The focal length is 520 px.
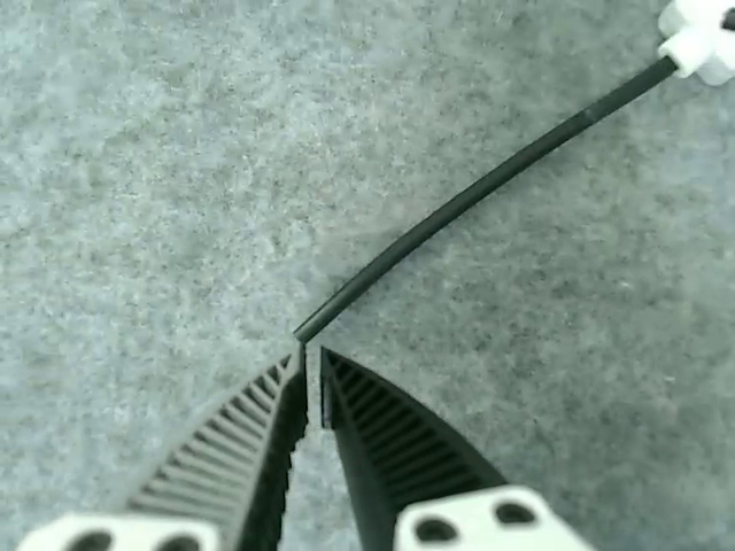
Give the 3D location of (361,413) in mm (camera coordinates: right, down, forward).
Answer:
(-1, 27, 102)

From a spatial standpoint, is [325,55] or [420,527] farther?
[325,55]

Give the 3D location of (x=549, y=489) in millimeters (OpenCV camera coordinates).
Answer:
(52, 61, 148)

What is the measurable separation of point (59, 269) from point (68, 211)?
0.057 ft

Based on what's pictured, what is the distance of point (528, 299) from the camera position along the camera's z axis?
0.151 m

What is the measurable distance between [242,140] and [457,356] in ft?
0.298

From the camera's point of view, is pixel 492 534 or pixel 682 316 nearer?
pixel 492 534

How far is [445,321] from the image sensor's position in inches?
5.98

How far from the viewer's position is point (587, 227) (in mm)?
152

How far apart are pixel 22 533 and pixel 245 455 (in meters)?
0.113

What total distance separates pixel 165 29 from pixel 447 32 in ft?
0.281

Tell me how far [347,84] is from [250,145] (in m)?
0.035

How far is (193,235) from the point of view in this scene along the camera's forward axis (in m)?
0.155

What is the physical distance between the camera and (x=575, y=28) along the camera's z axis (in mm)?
156

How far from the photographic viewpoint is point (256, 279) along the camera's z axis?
154 mm

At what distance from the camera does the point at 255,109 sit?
0.157 m

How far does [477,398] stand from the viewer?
15.0cm

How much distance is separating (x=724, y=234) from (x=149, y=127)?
0.172 metres

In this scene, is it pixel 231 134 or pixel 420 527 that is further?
pixel 231 134

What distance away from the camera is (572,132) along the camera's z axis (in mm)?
152

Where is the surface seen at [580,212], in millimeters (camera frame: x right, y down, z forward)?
(63, -19, 152)
